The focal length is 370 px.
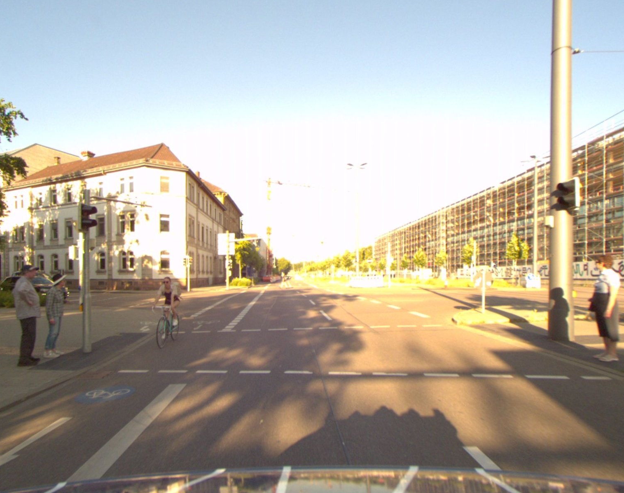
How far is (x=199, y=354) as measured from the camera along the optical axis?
7.79 meters

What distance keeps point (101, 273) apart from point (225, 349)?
35.5 meters

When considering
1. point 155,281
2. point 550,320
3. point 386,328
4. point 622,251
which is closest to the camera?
point 550,320

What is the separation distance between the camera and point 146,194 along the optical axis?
116 feet

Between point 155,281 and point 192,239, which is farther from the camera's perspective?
point 192,239

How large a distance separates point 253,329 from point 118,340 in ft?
12.3

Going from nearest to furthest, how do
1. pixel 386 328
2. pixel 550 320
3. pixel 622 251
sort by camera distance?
pixel 550 320
pixel 386 328
pixel 622 251

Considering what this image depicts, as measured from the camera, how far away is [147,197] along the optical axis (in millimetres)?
35214

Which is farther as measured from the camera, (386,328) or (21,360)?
(386,328)

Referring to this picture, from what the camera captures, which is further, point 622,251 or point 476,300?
point 622,251

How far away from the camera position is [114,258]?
36.6 meters

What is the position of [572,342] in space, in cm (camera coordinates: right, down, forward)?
(520, 196, 779)

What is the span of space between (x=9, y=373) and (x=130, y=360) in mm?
2023

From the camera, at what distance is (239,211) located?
3076 inches

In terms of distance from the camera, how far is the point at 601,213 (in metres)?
58.7

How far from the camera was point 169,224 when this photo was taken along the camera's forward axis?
1709 inches

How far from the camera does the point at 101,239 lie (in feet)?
124

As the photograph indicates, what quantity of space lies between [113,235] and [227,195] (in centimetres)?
2663

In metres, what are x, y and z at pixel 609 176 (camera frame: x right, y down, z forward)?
(41.29, -9.50, 56.58)

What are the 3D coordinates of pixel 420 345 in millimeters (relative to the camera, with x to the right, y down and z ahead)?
(2335, 2187, 8219)

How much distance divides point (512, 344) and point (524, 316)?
13.6ft

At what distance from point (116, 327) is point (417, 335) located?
30.3ft

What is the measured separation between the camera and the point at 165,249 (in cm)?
3592
